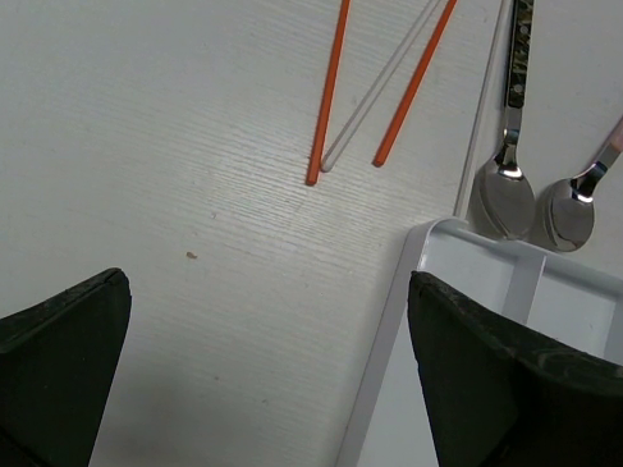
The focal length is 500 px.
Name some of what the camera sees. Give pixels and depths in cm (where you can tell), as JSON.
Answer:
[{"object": "pink-handled spoon", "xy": [621, 143], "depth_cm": 37.2}, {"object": "thin white stick", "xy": [397, 55], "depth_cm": 35.4}, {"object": "dark-handled spoon", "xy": [512, 105], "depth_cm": 35.9}, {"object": "clear tray", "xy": [394, 451]}]

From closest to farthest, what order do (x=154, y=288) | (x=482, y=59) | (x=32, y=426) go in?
(x=32, y=426), (x=154, y=288), (x=482, y=59)

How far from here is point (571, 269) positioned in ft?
1.124

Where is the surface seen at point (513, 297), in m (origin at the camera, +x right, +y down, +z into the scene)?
(0.135, 0.043, 0.344)

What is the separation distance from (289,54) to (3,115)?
192 mm

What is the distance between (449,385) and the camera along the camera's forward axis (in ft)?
0.371

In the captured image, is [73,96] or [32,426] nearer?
[32,426]

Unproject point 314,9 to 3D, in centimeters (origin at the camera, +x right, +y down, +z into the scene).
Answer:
(0.2, -15.7, 34.9)

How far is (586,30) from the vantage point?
0.384 metres

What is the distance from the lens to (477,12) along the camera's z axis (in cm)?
37.0

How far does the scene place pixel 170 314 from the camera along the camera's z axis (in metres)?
0.315

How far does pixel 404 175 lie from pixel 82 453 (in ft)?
0.911

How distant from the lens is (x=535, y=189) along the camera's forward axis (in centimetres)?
36.4

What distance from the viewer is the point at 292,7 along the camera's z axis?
0.346 metres

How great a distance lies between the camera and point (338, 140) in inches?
13.49

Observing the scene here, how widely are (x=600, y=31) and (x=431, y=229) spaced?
0.683 feet

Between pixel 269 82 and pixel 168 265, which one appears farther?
pixel 269 82

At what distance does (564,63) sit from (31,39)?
37.7 cm
